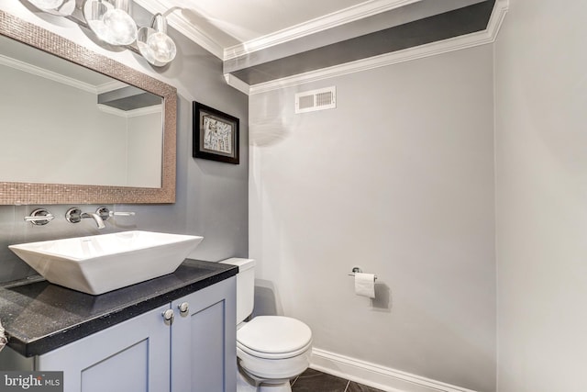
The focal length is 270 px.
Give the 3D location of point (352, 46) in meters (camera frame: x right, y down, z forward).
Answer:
(0.37, -0.94, 1.71)

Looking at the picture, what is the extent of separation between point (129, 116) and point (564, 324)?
1.96 meters

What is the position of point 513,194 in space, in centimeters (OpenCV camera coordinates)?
(102, -1, 126)

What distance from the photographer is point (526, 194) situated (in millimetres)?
1100

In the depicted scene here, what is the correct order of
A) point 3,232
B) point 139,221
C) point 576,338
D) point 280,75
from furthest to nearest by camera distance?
point 280,75 → point 139,221 → point 3,232 → point 576,338

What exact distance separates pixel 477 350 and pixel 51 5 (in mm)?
2717

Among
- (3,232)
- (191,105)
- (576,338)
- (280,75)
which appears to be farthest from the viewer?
(280,75)

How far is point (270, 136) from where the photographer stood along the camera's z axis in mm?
2248

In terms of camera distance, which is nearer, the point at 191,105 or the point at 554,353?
the point at 554,353

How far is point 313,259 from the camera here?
2.06 metres

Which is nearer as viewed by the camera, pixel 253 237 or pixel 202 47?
pixel 202 47

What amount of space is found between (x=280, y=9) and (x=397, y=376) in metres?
2.42

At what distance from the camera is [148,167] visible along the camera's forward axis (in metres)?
1.52

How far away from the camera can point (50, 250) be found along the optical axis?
3.48ft

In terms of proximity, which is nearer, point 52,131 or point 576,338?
point 576,338

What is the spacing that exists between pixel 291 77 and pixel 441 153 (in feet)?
4.06

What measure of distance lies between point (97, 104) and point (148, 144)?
29 cm

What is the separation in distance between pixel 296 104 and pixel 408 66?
818mm

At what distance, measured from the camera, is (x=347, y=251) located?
6.37ft

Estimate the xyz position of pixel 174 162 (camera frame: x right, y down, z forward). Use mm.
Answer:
(-720, -200, 1645)

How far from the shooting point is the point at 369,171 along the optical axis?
1.87 metres

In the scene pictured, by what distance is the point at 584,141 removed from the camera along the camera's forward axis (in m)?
0.71

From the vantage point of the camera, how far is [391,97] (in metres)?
1.82
